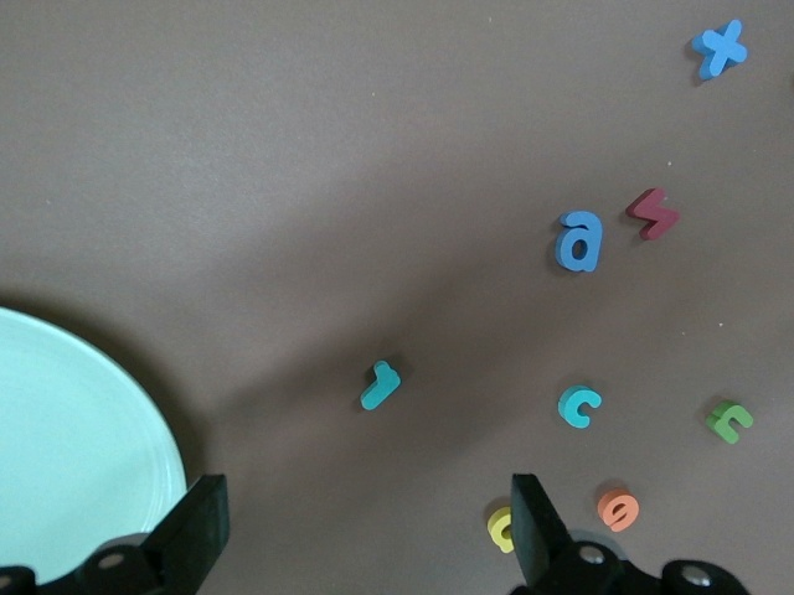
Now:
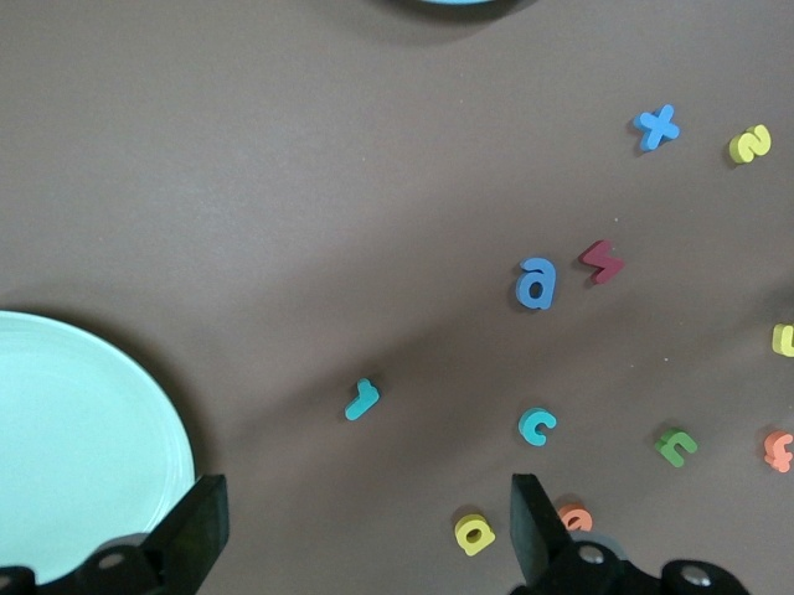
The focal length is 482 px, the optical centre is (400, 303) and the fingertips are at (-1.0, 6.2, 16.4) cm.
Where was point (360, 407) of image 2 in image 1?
[378, 394]
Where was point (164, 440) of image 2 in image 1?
[146, 441]
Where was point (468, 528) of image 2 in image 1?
[503, 523]
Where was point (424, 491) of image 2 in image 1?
[453, 484]
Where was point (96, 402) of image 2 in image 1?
[60, 402]
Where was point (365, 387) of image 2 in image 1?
[383, 371]
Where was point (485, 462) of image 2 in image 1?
[522, 450]
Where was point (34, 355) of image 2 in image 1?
out of view
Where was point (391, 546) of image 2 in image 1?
[417, 546]
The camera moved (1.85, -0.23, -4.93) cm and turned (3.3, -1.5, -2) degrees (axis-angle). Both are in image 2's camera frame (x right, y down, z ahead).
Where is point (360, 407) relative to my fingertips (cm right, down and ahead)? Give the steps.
Same point in image 1: (378, 394)
Lens distortion: small
Without the rotation = (378, 394) rotated by (-3.3, 1.5, 2) degrees = (387, 422)
Parallax in x = 387 − 360 = 27 px
Pixels from centre = 387 − 400 = -13 px
Depth = (focal length × move right − pixels from centre × move ahead) ÷ parallax = (482 × 1.85 − (-13) × (-4.93)) ÷ 27 = (891.7 − 64.09) ÷ 27 = 827.61 ÷ 27 = 30.7 cm
Right of the camera = (x − centre x) × depth ÷ focal length = (360 − 400) × 30.7 ÷ 482 = -2.5 cm
Down from the camera = (y − centre y) × depth ÷ focal length = (407 − 303) × 30.7 ÷ 482 = 6.6 cm
Offset = (right, down, depth) − fingertips = (-2.5, 6.6, 30.7) − (-1.0, 6.2, 16.4) = (-1.5, 0.4, 14.3) cm
Between the fingers? no
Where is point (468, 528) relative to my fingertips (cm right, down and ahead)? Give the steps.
Same point in image 1: (503, 523)
Lens distortion: small
Without the rotation = (503, 523) rotated by (-3.3, 1.5, 2) degrees = (511, 563)
Parallax in x = 511 − 468 = 43 px
Pixels from centre = 511 − 400 = 111 px
Depth = (focal length × move right − pixels from centre × move ahead) ÷ parallax = (482 × 1.85 − 111 × (-4.93)) ÷ 43 = (891.7 − (-547.23)) ÷ 43 = 1438.93 ÷ 43 = 33.5 cm
Right of the camera ≈ 4.7 cm
Down from the camera ≈ 15.8 cm
Offset = (right, down, depth) − fingertips = (4.7, 15.8, 33.5) − (-1.0, 6.2, 16.4) = (5.7, 9.6, 17.1) cm
Between the fingers? no
